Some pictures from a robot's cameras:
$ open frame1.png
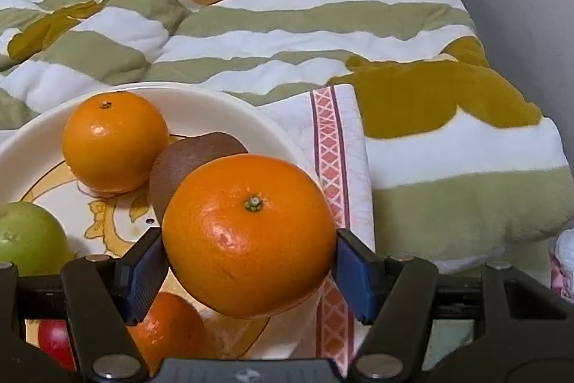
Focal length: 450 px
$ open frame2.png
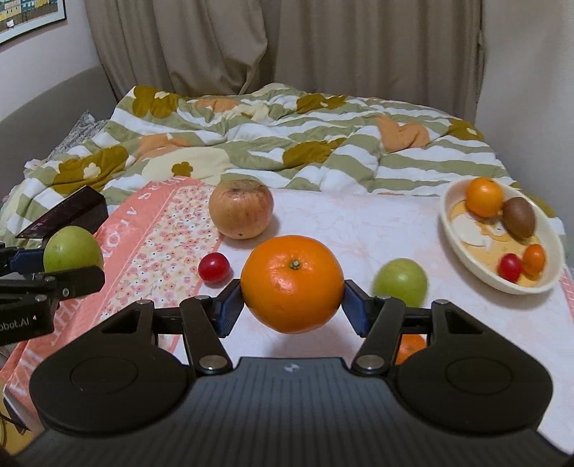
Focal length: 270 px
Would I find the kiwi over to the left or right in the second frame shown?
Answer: Right.
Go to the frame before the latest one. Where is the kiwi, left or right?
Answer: Left.
